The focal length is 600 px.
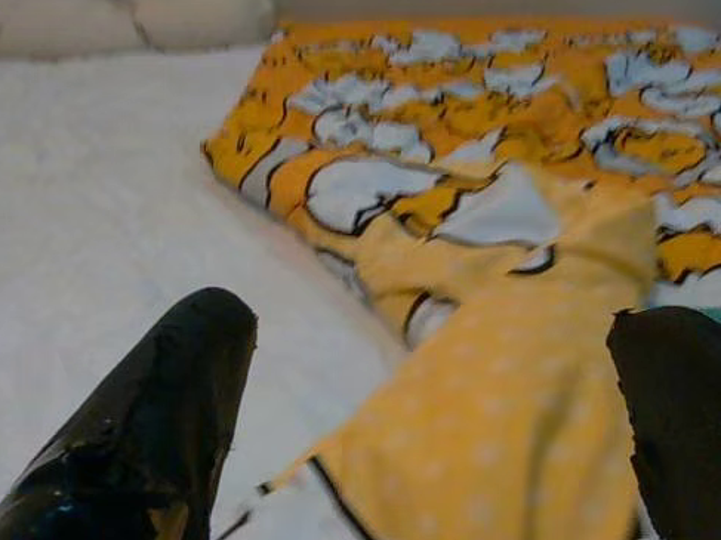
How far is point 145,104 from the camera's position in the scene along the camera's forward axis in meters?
0.926

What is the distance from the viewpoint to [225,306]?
10.0cm

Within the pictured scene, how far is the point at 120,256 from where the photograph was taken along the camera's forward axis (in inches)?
22.27

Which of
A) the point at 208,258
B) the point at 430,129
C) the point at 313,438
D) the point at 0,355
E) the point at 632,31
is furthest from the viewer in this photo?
the point at 632,31

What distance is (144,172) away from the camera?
71.9 centimetres

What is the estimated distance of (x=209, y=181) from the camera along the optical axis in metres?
0.687

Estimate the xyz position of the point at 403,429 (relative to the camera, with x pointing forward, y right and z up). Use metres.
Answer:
(0.312, 0.022, -0.084)

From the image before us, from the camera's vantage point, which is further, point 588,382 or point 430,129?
point 430,129

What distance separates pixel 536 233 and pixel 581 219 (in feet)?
0.109

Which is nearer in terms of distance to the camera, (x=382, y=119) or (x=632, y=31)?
(x=382, y=119)

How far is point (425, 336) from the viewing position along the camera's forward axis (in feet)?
1.287

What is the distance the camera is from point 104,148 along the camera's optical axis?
0.789 meters

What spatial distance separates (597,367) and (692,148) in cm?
47.0

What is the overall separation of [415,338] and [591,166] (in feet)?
1.164

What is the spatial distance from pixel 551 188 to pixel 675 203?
0.145 m

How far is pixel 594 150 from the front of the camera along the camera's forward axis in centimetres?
67.9

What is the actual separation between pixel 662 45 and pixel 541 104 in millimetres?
453

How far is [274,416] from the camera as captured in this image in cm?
38.5

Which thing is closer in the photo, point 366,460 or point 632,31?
point 366,460

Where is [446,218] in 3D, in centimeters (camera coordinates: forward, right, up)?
(47.4, 6.8, 4.0)

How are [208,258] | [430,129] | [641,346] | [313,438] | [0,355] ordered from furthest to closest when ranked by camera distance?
[430,129] > [208,258] > [0,355] > [313,438] > [641,346]

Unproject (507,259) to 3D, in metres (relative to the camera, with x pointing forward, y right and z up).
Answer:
(0.402, 0.098, 0.006)

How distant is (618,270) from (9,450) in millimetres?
405
